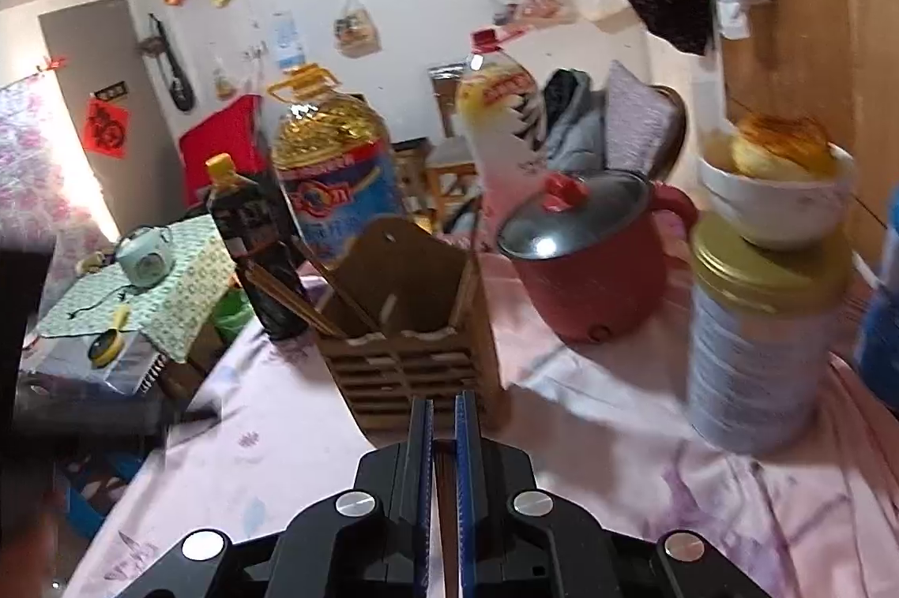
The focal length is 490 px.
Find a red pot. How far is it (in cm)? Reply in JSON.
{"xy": [583, 245], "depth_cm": 41.4}
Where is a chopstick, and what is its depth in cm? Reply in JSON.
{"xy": [257, 274], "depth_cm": 37.5}
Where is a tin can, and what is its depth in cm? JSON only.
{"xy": [762, 309], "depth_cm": 26.1}
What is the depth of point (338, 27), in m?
2.36
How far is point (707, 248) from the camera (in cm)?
30.5
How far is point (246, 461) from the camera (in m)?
0.47
